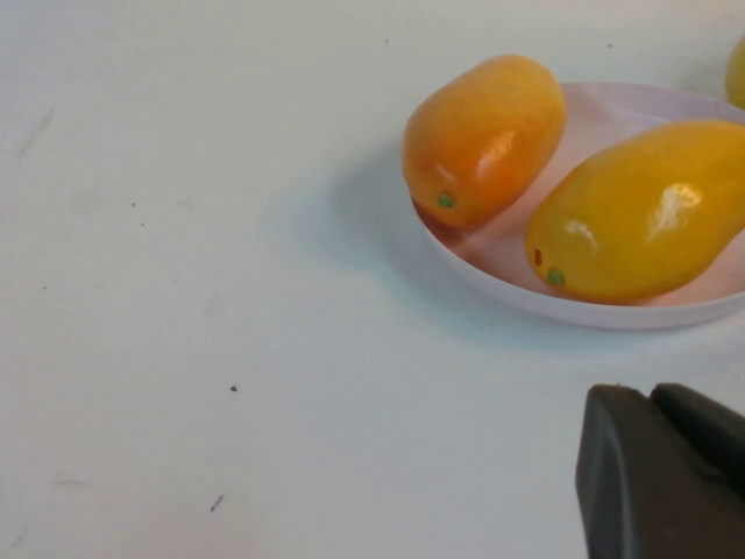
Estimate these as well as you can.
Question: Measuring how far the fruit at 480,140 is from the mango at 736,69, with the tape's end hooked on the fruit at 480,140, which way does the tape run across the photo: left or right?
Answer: right

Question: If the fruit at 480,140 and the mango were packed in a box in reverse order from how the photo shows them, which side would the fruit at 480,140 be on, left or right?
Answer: right

